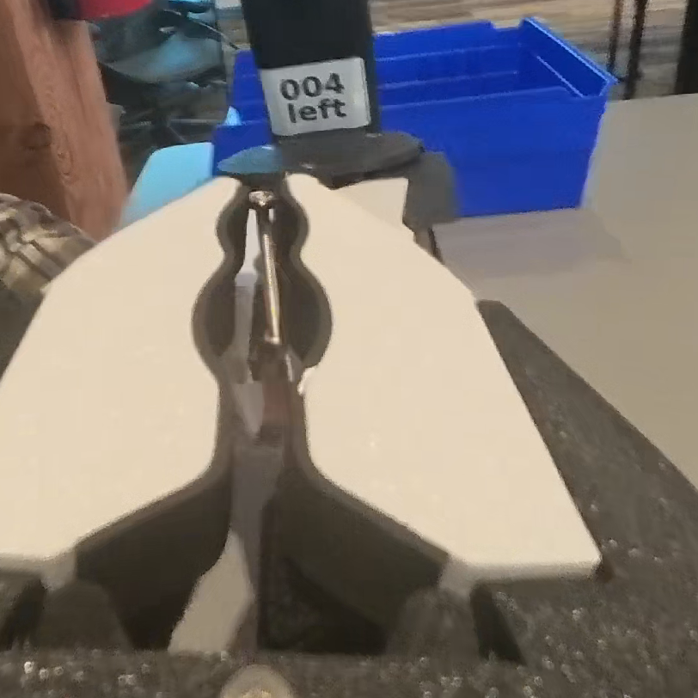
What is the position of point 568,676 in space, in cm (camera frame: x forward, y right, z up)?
(6.3, 1.7, -2.5)

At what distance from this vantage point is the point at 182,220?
4.20 inches

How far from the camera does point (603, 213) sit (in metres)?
0.54

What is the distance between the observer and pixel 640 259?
1.602 feet

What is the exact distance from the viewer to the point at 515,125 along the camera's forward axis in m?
0.49

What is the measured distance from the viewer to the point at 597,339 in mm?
427

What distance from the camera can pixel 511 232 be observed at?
531 mm

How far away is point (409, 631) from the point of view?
6.3 centimetres

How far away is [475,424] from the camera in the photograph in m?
0.08

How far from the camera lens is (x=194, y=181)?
64.7cm
